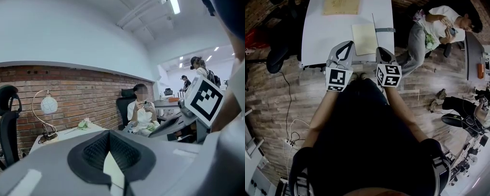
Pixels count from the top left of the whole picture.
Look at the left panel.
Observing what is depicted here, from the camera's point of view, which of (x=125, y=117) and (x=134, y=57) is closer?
(x=125, y=117)

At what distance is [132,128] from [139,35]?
9.724 feet

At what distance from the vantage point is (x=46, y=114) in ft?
1.502

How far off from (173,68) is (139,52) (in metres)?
4.795

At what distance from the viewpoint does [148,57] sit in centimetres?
267.5

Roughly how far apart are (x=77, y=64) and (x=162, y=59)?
2.916m

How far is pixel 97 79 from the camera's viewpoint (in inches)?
37.76

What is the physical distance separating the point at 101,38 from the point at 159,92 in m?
2.568

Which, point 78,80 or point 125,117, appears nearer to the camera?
point 78,80

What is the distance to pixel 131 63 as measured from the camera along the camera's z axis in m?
1.512

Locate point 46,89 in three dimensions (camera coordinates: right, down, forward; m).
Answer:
(-0.743, -0.084, 0.474)

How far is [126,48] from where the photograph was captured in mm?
1438

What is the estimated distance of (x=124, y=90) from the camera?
4.052 feet

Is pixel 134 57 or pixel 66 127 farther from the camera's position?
pixel 134 57

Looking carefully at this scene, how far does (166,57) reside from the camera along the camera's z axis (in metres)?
2.353

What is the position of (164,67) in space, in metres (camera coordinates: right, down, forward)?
(3.287, -2.290, 5.099)

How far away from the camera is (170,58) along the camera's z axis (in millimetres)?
2277

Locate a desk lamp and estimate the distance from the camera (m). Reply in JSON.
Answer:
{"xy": [48, 103], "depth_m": 0.362}
